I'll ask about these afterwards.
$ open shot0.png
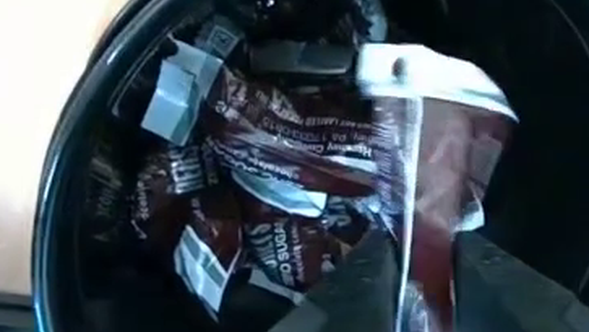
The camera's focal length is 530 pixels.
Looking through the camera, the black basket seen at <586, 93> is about 0.129 m away.
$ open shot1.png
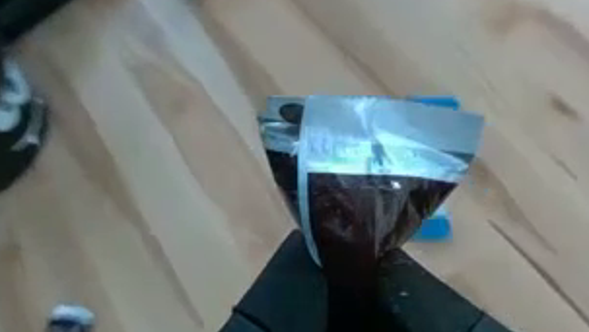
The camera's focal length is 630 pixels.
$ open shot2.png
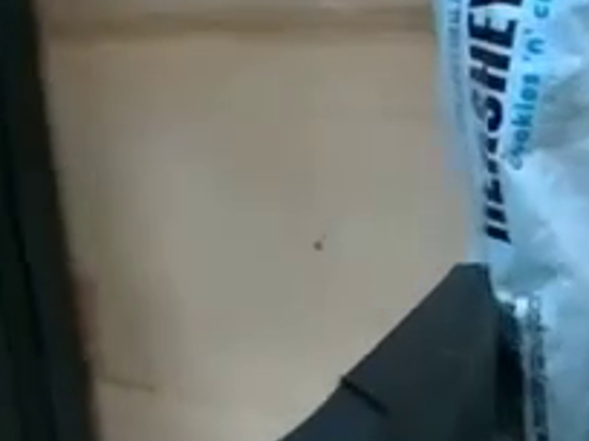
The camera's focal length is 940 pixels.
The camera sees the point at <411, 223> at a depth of 0.120 m.
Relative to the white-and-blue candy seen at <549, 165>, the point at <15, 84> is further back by 0.057 m.
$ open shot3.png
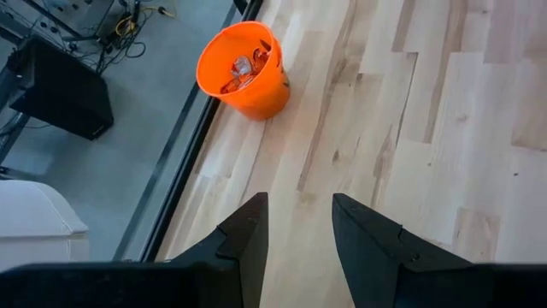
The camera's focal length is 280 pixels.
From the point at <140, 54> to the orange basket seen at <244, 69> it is 2.347 m.
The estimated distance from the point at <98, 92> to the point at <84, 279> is 2.668 m.
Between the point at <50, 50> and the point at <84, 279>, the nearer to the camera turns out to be the point at <84, 279>.
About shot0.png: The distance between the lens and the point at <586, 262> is 0.141 m.
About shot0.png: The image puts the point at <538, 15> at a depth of 0.122 m.
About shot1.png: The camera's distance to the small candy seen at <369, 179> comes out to 0.087 m.
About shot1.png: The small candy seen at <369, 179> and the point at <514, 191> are 0.315 m apart.
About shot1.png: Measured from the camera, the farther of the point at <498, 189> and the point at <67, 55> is the point at <67, 55>.
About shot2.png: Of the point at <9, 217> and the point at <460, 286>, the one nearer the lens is the point at <460, 286>.
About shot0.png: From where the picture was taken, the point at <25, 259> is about 0.221 m away.
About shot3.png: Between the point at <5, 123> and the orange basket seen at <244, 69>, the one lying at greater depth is the point at <5, 123>.
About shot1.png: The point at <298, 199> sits 0.090 m from the camera.
